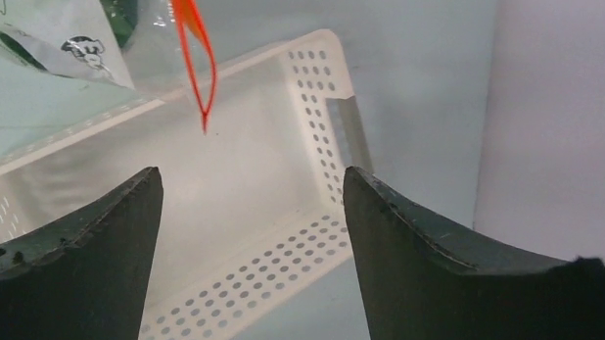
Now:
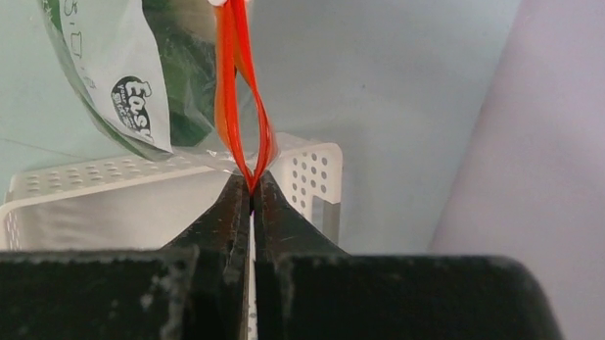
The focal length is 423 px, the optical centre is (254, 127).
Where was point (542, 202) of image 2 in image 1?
[603, 35]
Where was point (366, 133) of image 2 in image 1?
[372, 20]
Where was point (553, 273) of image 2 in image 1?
out of view
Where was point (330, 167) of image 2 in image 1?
[330, 59]
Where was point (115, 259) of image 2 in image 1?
on the gripper
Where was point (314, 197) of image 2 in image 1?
[326, 99]
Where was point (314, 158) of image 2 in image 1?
[312, 56]
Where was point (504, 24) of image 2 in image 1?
out of view
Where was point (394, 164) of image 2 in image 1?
[415, 46]
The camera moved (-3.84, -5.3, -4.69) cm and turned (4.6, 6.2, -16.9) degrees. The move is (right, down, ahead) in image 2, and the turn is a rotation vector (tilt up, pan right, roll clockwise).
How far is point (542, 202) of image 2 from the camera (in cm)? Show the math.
Match in image 1: (603, 35)
Lens distortion: small
Corrected for the turn = (603, 35) rotated by (-4.6, -6.2, 16.9) degrees = (537, 165)
Parallax in y = 165 - 202 = -37 px
Pixels from centre = 165 - 127 = 38 px
Depth = (focal length · move down - pixels from centre · move ahead) / parallax = (423 · (-5.3) - 38 · (-4.69)) / (-37) = (-2241.9 - (-178.22)) / (-37) = -2063.68 / (-37) = 55.8 cm
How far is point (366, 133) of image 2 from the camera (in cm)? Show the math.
Match in image 1: (372, 20)
Lens distortion: small
Corrected for the turn = (372, 20) rotated by (-4.6, -6.2, 16.9) degrees = (343, 88)
Parallax in y = 88 - 133 = -45 px
Pixels from centre = 88 - 127 = -39 px
Depth = (focal length · move down - pixels from centre · move ahead) / parallax = (423 · (-5.3) - (-39) · (-4.69)) / (-45) = (-2241.9 - 182.91) / (-45) = -2424.81 / (-45) = 53.9 cm
